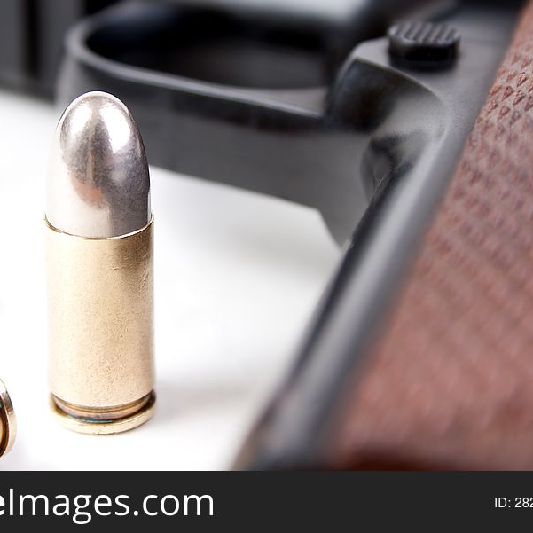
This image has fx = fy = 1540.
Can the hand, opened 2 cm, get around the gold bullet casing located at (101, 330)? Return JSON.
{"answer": true}
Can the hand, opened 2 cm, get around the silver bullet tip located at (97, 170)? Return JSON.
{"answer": true}
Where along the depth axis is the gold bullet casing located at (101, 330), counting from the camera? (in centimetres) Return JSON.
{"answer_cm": 14}
